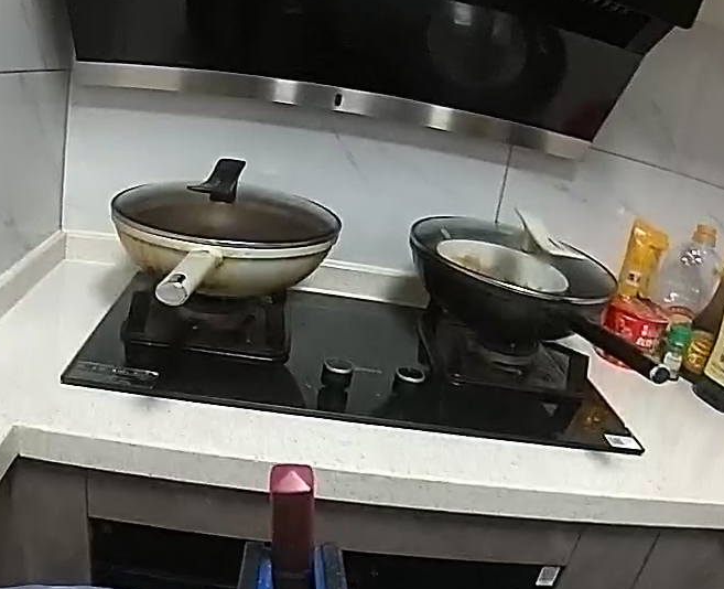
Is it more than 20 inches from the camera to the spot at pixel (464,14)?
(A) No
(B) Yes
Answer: B
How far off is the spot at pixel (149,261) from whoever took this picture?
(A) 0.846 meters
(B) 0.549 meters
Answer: A
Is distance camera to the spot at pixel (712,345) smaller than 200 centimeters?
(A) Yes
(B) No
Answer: A
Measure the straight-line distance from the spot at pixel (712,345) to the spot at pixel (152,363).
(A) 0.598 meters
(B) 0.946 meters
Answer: B
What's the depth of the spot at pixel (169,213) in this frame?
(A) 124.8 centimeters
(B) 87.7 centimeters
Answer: B
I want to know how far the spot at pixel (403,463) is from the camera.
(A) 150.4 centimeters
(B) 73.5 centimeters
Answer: B
